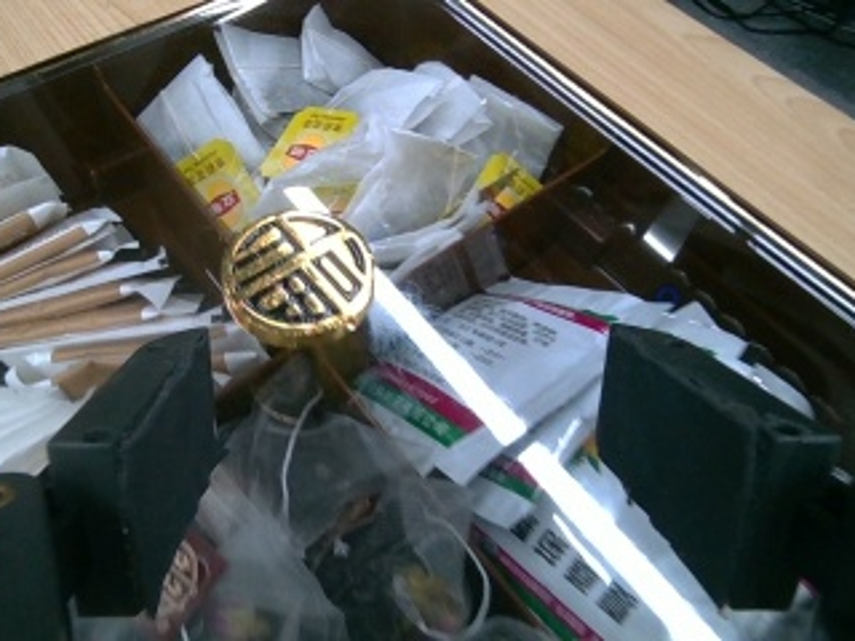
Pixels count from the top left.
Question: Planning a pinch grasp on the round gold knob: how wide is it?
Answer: It measures about 3.1 centimetres.

